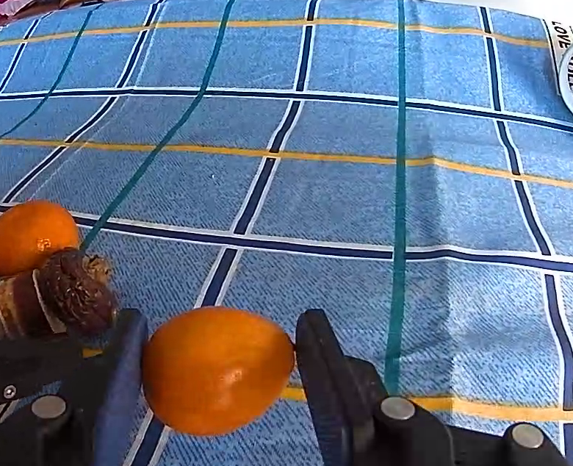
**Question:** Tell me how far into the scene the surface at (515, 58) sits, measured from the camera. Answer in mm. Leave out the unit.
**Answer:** 320

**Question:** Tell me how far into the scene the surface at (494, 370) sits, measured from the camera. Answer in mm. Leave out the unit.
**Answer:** 155

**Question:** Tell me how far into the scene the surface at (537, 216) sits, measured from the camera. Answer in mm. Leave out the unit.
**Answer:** 224

